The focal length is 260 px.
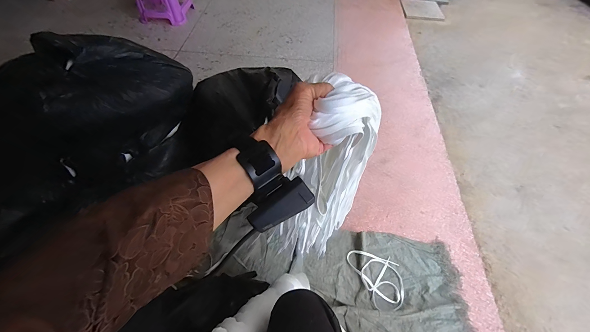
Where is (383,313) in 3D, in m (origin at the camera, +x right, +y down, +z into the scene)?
(0.269, 0.447, 0.793)

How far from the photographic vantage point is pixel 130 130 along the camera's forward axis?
82.4cm

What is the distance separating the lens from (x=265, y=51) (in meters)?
2.118

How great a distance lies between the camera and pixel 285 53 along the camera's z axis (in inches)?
80.03

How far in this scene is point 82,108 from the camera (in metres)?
0.771

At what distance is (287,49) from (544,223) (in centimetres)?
186.2

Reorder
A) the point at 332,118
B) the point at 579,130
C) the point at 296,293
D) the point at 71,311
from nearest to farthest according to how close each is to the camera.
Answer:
the point at 71,311, the point at 332,118, the point at 296,293, the point at 579,130

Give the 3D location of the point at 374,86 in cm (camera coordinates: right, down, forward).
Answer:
(47.0, -47.0, 154.0)

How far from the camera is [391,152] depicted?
1238mm

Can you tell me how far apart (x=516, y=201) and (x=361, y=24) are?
1640 mm

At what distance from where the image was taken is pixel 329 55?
6.053ft

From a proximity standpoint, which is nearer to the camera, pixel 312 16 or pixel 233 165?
pixel 233 165

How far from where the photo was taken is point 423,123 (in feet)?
4.432

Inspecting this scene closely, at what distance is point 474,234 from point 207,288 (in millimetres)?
988

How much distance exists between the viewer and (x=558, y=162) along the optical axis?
124.5 cm

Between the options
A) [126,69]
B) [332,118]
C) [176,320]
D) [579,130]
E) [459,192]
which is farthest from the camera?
[579,130]

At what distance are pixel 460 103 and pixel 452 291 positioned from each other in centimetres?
110.1

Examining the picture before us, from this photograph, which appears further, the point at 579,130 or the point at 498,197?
the point at 579,130

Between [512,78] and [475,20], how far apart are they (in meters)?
0.863

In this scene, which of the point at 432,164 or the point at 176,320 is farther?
the point at 432,164

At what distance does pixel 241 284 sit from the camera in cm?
76.3

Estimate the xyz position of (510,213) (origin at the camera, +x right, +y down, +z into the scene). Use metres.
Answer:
(0.891, 0.198, 1.083)

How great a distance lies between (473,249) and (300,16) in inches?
91.70
